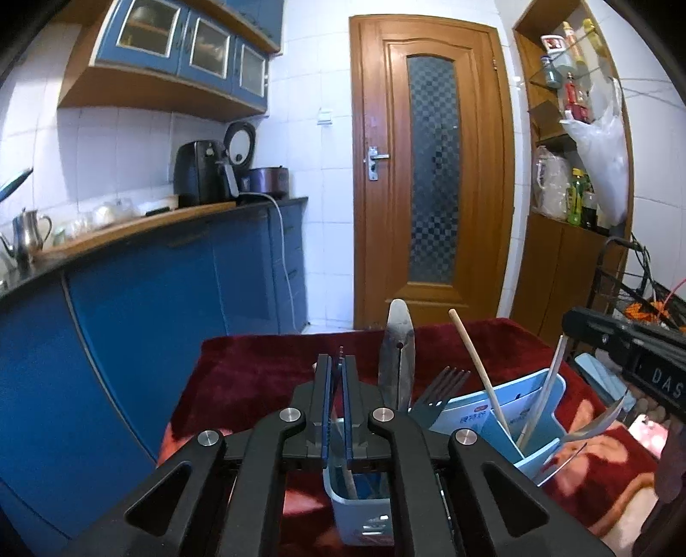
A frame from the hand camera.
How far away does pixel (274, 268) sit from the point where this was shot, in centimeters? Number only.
114.5
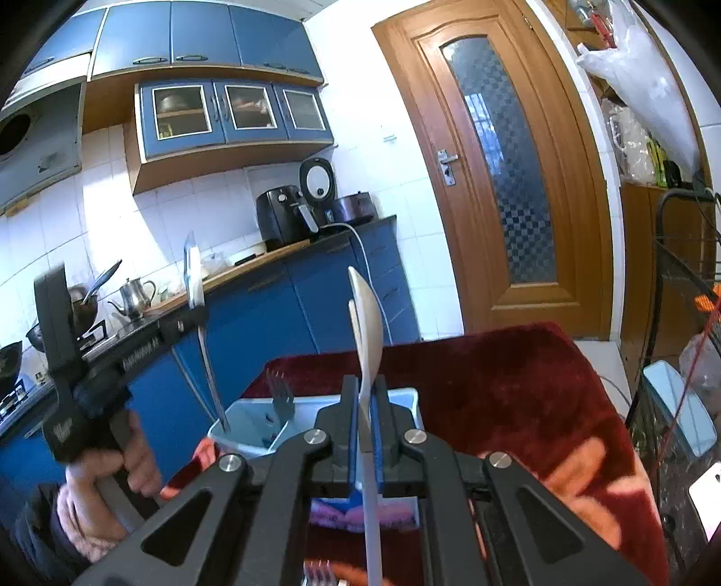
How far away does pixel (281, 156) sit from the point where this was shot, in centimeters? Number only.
131.8
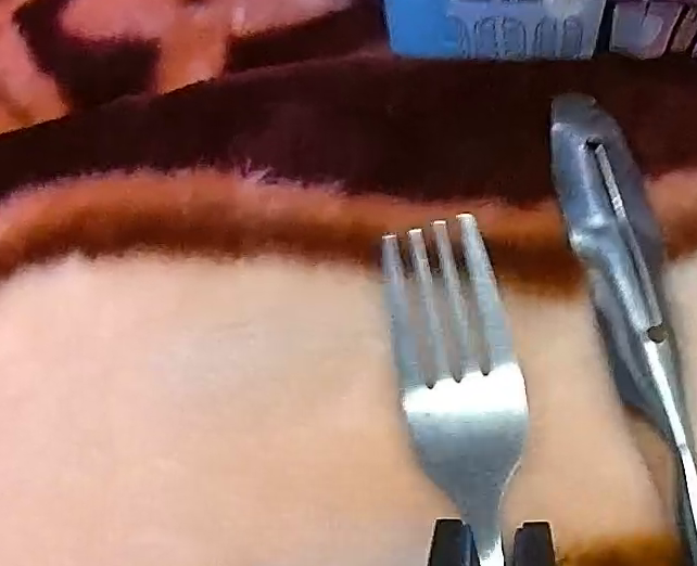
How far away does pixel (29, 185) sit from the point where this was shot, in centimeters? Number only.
18.0
